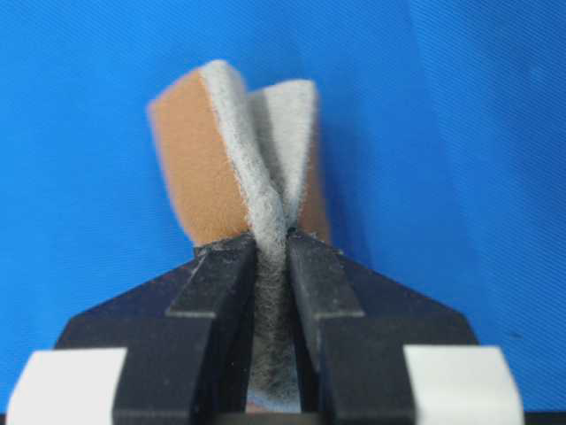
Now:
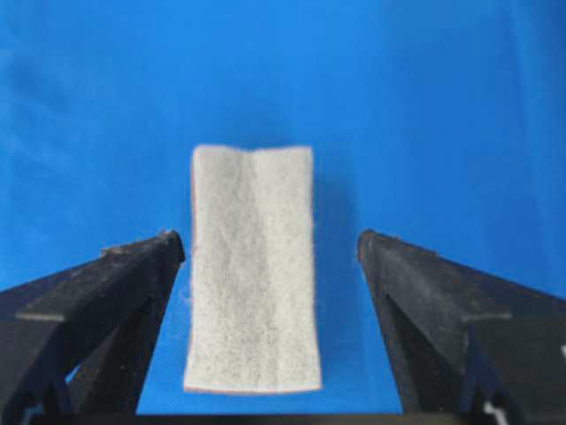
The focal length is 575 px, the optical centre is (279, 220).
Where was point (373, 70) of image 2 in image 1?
out of view
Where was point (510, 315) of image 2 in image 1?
on the gripper
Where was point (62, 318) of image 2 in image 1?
on the gripper
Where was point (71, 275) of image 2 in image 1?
on the gripper
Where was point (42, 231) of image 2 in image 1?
out of view
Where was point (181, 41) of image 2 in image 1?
out of view
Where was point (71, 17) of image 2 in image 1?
out of view
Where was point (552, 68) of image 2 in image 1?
out of view
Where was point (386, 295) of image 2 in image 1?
on the gripper
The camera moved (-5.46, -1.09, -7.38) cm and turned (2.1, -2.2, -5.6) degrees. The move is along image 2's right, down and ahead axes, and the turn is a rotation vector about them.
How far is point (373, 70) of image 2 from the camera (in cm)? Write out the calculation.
Match in image 1: out of view, so can't triangulate
Depth by eye ≈ 31.0 cm
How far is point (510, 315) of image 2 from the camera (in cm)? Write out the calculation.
Match in image 1: it moves with the camera, so can't triangulate
Depth by eye ≈ 8.5 cm
